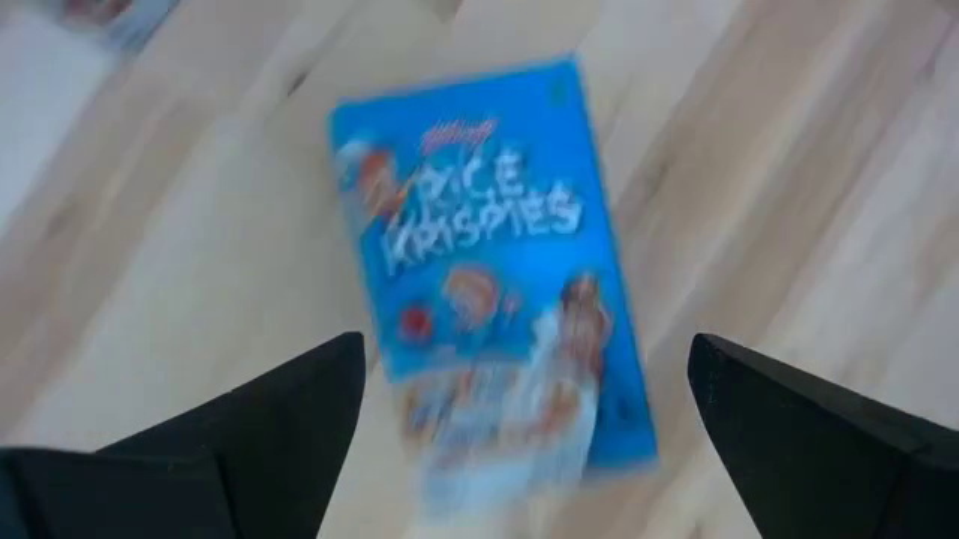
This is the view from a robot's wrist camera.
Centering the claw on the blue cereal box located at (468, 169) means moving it 1.6 cm to the left and 3.4 cm up.
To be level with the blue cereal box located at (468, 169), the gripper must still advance 4.7 cm.
